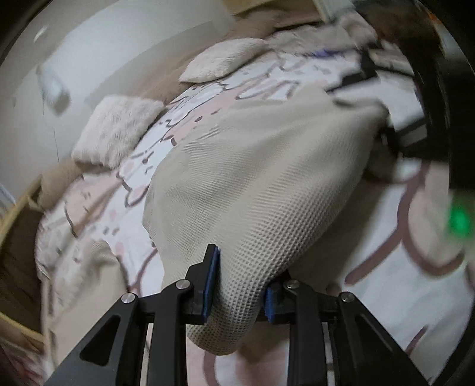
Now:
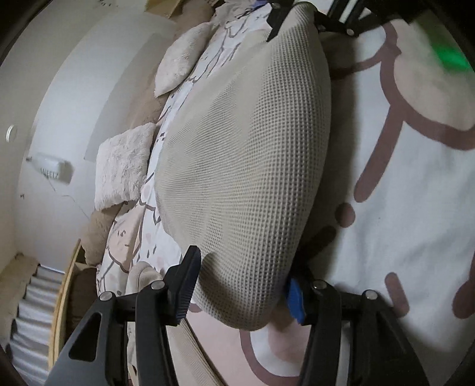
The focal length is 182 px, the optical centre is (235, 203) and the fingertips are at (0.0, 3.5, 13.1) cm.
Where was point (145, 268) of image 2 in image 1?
[105, 249]
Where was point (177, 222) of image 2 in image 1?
[164, 225]
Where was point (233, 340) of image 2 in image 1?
[195, 359]
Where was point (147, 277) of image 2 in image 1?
[104, 259]
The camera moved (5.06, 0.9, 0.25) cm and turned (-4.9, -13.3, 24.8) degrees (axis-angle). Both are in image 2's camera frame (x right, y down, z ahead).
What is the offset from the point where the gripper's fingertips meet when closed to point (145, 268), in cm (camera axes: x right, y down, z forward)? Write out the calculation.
Match in image 1: (105, 249)
Lens distortion: too large to triangulate
Depth by eye ≈ 27.1 cm
Right of the camera ≈ -15.5 cm
Down from the camera ≈ 11.2 cm
From the fingertips = (right, down, depth) − fingertips = (-15.5, 11.2, 27.1) − (0.0, 3.5, 13.1) = (-15.5, 7.7, 14.0) cm
Between the fingers? no
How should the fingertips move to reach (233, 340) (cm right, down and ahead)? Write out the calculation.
Match in image 1: (195, 359)
Lens distortion: too large to triangulate
Depth by eye ≈ 12.0 cm
Right of the camera ≈ -0.2 cm
Down from the camera ≈ 11.4 cm
From the fingertips = (right, down, depth) − fingertips = (-0.2, 11.4, 12.0) − (0.0, 3.5, 13.1) = (-0.2, 7.9, -1.1) cm
Between the fingers? no
